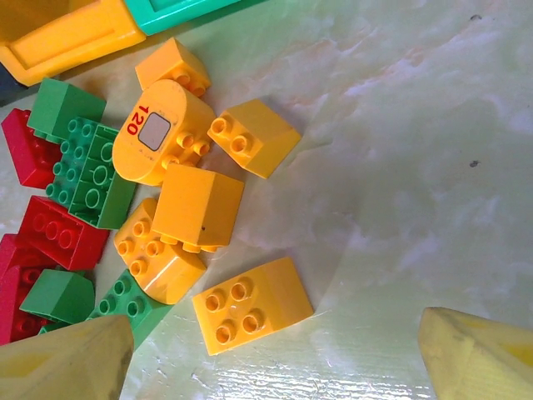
how far to the yellow sloped brick from the fingertips
Give it in mm. Number only.

68

